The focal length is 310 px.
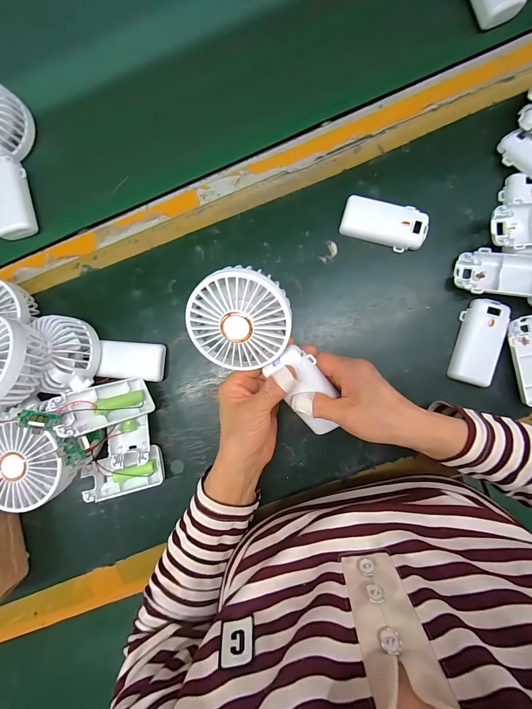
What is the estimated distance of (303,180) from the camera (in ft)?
1.183

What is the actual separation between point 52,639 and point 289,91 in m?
2.026

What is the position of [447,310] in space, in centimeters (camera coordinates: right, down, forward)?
(20.8, -5.1, 35.1)

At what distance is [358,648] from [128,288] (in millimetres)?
389

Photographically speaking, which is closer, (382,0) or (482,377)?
(482,377)

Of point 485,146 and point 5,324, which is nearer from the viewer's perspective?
point 5,324

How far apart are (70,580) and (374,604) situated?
370 millimetres

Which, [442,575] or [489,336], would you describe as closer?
[442,575]

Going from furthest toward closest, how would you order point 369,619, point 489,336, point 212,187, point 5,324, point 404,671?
1. point 212,187
2. point 489,336
3. point 5,324
4. point 369,619
5. point 404,671

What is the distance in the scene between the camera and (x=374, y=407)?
0.247 metres

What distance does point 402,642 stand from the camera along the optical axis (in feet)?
0.592

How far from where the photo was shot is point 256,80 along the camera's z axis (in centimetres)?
42.3

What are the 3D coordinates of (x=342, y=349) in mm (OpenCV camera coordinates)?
(89, -6, 355)

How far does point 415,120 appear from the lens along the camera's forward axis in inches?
13.88

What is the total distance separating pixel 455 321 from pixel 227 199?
0.302 meters

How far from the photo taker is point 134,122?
0.423 metres

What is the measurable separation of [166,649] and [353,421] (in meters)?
0.250

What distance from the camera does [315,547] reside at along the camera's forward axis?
23.8 cm

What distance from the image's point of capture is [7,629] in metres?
0.377

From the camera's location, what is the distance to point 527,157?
1.104 ft

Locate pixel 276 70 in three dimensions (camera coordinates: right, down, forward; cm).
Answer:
(1.5, -38.8, 41.8)

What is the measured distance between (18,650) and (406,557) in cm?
181.1

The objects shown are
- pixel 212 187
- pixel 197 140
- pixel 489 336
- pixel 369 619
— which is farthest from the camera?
pixel 197 140
